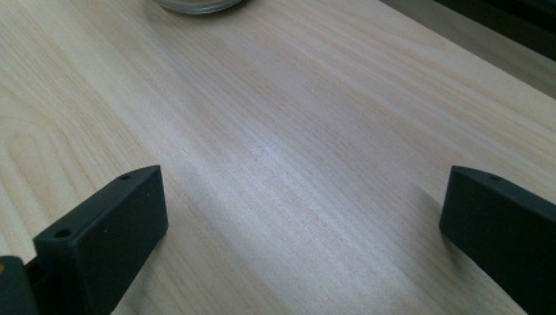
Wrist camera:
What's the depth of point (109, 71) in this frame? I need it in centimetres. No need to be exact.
18cm
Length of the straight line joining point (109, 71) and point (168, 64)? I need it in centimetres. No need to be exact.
4cm
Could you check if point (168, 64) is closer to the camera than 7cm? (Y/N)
N
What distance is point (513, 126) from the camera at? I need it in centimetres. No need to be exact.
16cm
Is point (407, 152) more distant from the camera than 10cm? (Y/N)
Y
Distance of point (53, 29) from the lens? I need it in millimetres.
199mm
